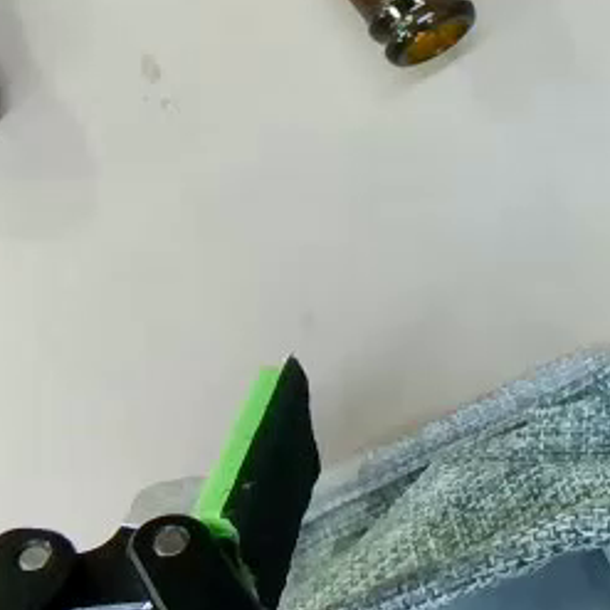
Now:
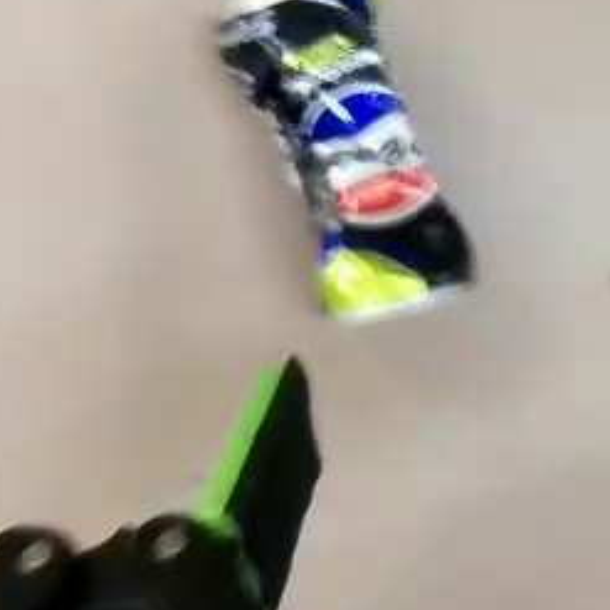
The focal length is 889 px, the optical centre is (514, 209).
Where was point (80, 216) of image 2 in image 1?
out of view
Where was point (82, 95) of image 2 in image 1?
out of view
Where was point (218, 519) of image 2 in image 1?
on the gripper
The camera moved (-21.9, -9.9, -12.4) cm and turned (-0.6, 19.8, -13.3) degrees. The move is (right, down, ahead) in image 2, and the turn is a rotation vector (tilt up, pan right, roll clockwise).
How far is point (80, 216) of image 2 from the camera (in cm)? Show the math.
Match in image 1: out of view, so can't triangulate
Depth by eye ≈ 27.8 cm
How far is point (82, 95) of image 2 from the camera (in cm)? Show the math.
Match in image 1: out of view, so can't triangulate
Depth by eye ≈ 28.1 cm
